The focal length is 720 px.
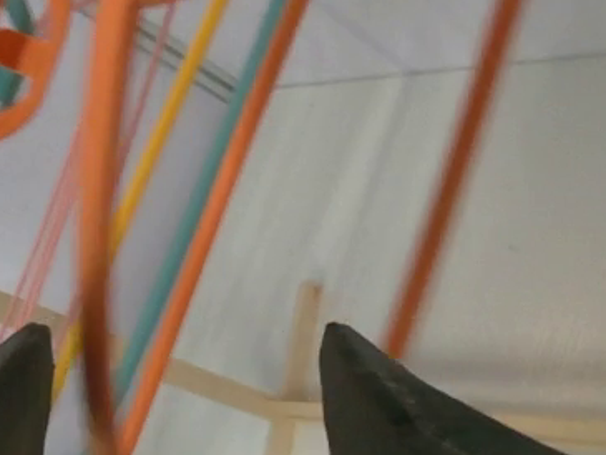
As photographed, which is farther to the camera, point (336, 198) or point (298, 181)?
point (298, 181)

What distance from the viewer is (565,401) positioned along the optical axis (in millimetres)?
538

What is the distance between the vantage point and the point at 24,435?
108 mm

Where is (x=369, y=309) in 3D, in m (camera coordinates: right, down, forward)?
(0.061, 0.080, 0.710)

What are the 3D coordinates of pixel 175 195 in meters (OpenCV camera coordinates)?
(-0.184, -0.046, 1.007)

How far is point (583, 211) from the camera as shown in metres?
0.59

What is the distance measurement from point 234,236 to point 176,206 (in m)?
0.13

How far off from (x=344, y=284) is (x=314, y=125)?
0.784 feet

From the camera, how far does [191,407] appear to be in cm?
84.4

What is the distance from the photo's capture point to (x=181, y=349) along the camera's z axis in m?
0.91

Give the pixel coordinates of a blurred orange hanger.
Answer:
(105, 186)

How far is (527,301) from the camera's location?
593 millimetres

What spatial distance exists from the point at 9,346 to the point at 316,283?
2.178 ft

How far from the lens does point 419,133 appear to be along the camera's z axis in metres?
0.76

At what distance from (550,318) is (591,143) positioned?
0.479 feet

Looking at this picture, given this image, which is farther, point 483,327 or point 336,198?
point 336,198

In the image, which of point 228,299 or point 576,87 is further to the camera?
point 228,299

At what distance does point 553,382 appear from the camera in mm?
551
